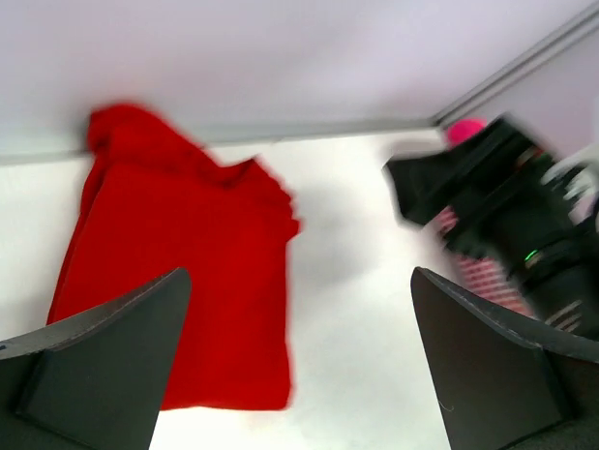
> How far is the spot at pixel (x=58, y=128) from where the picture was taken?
Roughly 32.4 cm.
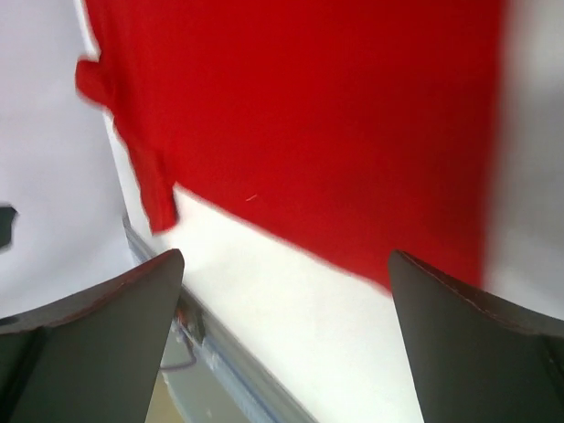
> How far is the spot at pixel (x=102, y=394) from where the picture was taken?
Roughly 8.7 cm.
